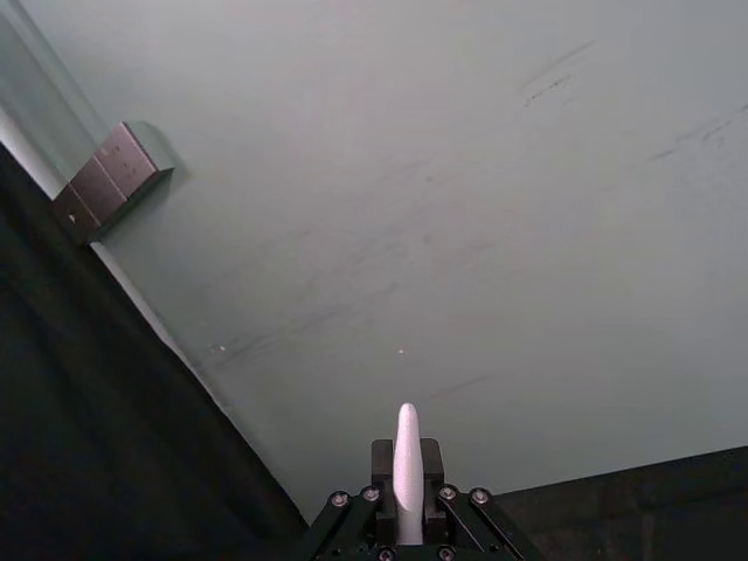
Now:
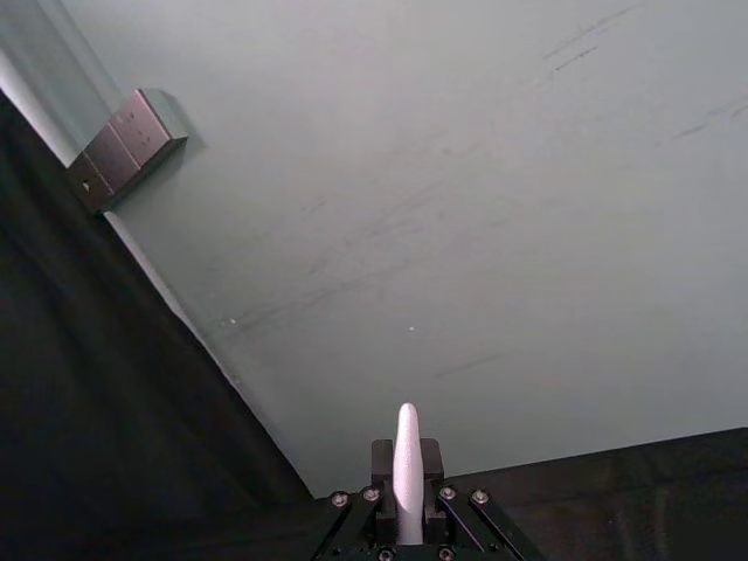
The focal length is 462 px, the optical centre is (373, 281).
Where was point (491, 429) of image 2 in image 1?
[484, 450]
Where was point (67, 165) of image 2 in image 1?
[52, 197]
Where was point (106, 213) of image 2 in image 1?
[93, 244]
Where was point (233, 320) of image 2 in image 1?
[222, 347]
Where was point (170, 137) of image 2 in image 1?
[155, 168]
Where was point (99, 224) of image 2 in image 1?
[86, 256]
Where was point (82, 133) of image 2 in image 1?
[67, 166]
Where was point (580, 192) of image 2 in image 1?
[561, 214]
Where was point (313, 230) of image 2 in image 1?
[301, 257]
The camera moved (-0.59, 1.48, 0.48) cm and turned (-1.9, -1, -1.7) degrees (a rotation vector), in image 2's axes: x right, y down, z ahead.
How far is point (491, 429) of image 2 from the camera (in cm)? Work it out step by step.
In image 1: (484, 450)
Lens distortion: small
Without the rotation = (484, 450) rotated by (1.9, 1, 1.7) degrees = (486, 437)
Shift in y = 437 - 429 = 8 px, too small to triangulate
Depth by eye: about 74.6 cm
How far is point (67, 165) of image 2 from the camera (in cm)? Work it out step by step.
In image 1: (52, 197)
Lens distortion: small
Without the rotation = (52, 197) rotated by (1.9, 1, 1.7) degrees = (64, 173)
Shift in y = 173 - 165 = 8 px, too small to triangulate
Depth by eye: about 81.4 cm
